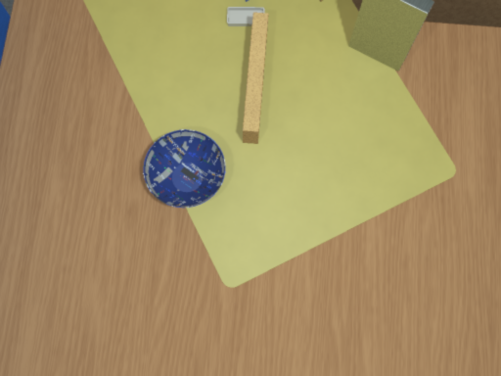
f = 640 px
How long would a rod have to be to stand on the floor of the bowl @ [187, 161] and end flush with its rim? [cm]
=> 5
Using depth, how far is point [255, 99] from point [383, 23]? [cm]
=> 24
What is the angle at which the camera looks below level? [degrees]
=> 74
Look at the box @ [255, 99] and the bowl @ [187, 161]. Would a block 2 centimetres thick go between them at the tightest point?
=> yep
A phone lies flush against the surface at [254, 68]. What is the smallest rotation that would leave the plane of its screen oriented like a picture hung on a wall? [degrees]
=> 90
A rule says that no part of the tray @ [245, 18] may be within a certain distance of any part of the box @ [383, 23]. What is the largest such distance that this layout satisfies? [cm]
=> 16
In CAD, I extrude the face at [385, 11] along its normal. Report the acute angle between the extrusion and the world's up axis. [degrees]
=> 90
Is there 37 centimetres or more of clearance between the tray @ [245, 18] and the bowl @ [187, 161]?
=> nope
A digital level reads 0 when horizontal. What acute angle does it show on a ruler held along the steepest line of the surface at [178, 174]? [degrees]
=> 1
